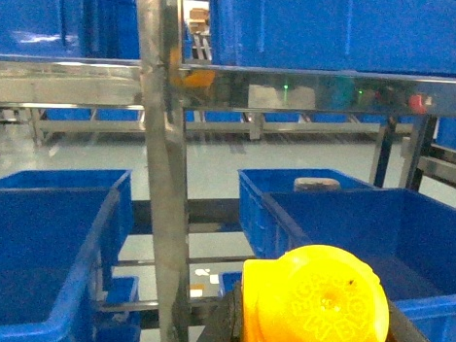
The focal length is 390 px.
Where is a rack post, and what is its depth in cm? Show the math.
Pixel: (164, 171)
Edges: (149, 178), (186, 177)
Size in pixels = sqrt((186 - 149)**2 + (178 - 177)**2) = 37 px
Actual size ~ 4.0 cm
Depth = focal length * actual size / size in pixels = 390 * 4.0 / 37 = 42.2 cm
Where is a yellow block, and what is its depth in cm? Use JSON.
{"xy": [321, 312], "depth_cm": 6.9}
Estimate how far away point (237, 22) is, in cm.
44.3
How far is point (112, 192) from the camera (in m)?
0.778
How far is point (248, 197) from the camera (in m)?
1.097
